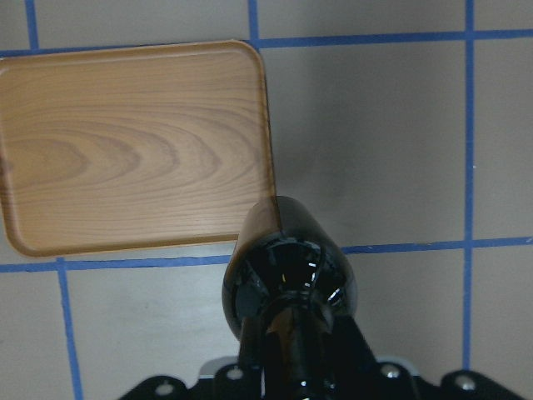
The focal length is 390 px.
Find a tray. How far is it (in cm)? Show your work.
Pixel: (136, 147)
Endpoints: (125, 49), (142, 247)
Span in pixels = √((142 - 125)² + (247 - 49)²) = 199 px
Physical span ≈ 22.4 cm
Depth = focal length × physical span / span in pixels = 390 × 22.4 / 199 = 43.9 cm
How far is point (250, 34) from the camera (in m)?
0.428
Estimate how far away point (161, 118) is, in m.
0.435
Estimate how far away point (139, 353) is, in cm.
47.1
